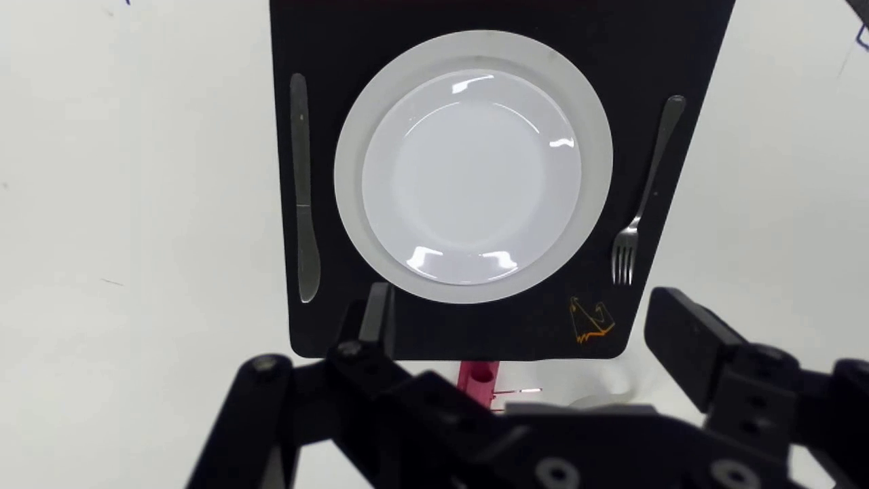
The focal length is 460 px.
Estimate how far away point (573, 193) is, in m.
0.42
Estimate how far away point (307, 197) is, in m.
0.41
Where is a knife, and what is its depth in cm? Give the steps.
Location: (303, 183)
Edge pixels: (298, 73), (310, 300)
Apparent size = √((310 − 298)² + (300 − 73)²) = 227 px
Physical size ≈ 21.1 cm
Distance from the camera = focal length × physical size / apparent size = 460 × 21.1 / 227 = 42.8 cm
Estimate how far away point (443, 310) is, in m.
0.48
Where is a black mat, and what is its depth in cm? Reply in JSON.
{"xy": [468, 333], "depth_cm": 49.2}
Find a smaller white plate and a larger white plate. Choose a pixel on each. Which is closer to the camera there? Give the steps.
Smaller white plate: pixel (468, 177), depth ≈ 40.9 cm
Larger white plate: pixel (542, 68), depth ≈ 36.6 cm
Compare the depths: 36.6 < 40.9
Closer: larger white plate
